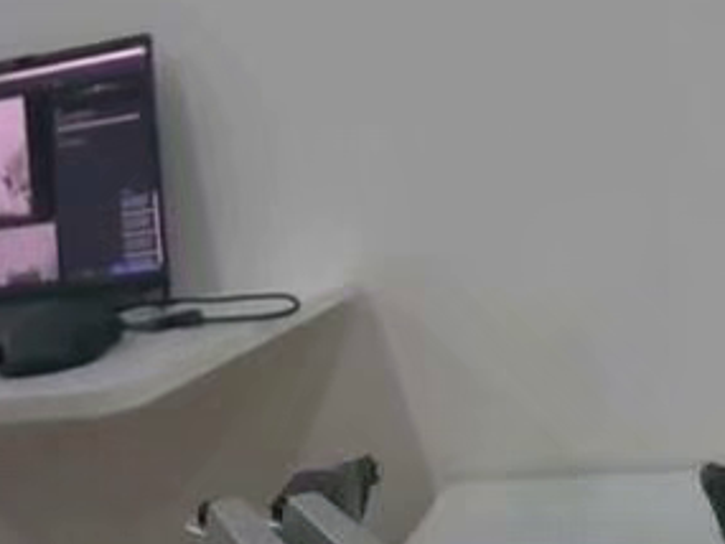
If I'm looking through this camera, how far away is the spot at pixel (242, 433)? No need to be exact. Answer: approx. 902 millimeters
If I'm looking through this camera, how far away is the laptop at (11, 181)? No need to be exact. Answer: approx. 918 millimeters
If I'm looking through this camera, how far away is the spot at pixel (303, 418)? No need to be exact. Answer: approx. 869 millimeters
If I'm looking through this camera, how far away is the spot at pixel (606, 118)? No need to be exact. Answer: approx. 700 millimeters
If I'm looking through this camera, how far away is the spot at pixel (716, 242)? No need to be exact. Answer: approx. 677 millimeters
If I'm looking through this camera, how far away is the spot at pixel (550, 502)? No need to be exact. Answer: approx. 706 millimeters
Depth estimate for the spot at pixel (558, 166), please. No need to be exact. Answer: approx. 723 millimeters
